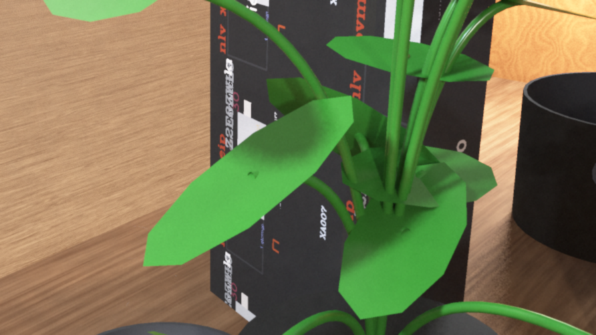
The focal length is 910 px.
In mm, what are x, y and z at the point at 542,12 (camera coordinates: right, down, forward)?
(334, -212, 1248)

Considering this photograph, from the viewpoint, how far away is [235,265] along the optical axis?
0.634 meters

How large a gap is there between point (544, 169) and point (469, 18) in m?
0.329

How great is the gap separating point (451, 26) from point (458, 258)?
0.221 metres

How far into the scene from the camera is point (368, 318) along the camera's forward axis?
378 millimetres

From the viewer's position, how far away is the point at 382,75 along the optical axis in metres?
0.470

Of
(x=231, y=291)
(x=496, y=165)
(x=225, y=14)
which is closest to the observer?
(x=225, y=14)

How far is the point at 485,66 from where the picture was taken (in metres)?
0.358

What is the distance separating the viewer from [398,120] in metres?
0.342

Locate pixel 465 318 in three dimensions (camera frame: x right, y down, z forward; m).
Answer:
(0.078, 0.070, 0.424)

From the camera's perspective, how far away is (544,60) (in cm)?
126.5

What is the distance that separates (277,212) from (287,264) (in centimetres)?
3.3

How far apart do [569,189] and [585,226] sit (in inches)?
1.28

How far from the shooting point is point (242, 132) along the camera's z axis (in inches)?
23.42

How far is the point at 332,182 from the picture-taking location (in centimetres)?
52.3

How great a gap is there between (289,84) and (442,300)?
19.5cm

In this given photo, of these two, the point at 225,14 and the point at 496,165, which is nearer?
the point at 225,14

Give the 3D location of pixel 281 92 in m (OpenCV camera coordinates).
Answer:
(-0.007, -0.031, 0.379)

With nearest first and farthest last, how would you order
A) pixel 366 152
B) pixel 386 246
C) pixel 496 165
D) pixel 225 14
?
pixel 386 246 → pixel 366 152 → pixel 225 14 → pixel 496 165

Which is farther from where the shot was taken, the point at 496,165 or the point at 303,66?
the point at 496,165

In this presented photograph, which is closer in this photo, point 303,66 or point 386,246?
point 303,66

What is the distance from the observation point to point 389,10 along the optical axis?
45.7 centimetres

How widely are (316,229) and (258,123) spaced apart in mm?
81
